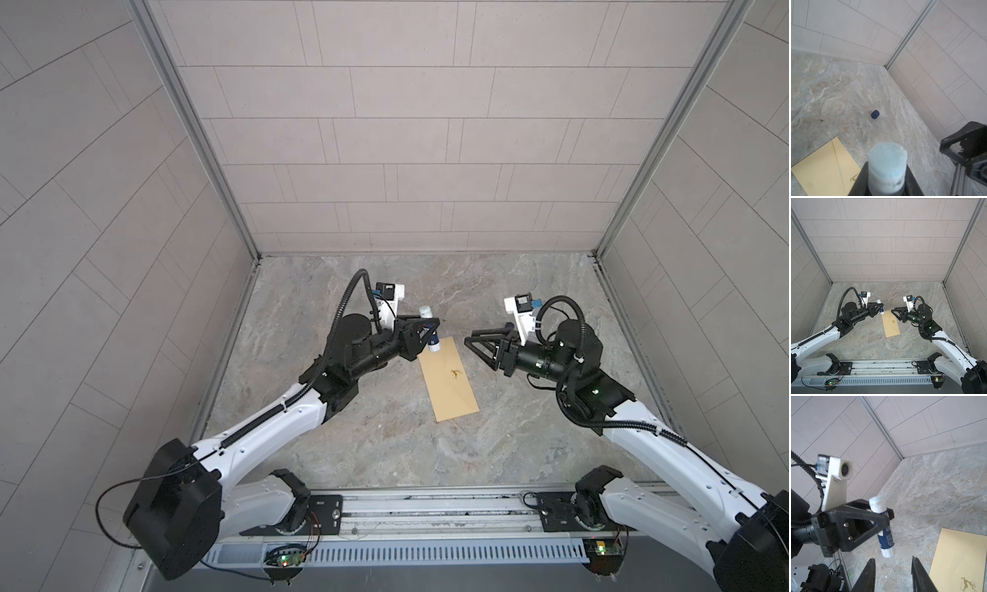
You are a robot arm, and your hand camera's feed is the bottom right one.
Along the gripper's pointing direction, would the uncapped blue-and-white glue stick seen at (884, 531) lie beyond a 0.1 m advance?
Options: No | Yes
No
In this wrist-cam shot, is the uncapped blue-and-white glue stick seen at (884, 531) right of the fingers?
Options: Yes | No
No
